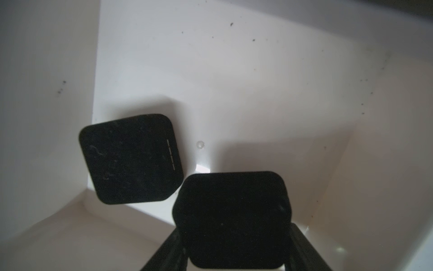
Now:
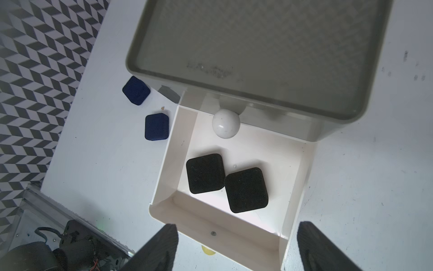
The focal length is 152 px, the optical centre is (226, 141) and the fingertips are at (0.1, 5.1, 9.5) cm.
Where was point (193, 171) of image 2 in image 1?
[97, 158]
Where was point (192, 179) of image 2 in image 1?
[98, 175]
